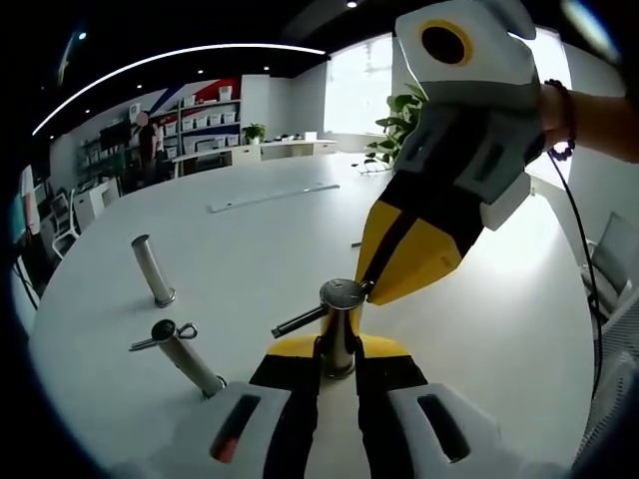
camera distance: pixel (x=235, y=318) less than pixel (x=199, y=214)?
yep
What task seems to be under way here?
A small metal piece seems to be getting fitted into or pulled out of a metal pin that one gripper holds steady.
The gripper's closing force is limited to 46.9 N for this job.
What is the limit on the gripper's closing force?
The closing force is limited to 46.9 N.
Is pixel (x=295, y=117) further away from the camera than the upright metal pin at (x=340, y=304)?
yep
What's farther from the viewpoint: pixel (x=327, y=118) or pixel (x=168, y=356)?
pixel (x=327, y=118)
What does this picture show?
Two yellow-tipped grippers work on a metal pin at a large white table in an office-like room, with two more metal pins standing to the left.
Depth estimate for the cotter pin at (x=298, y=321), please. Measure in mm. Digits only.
84
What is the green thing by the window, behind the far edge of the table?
It is a leafy plant.
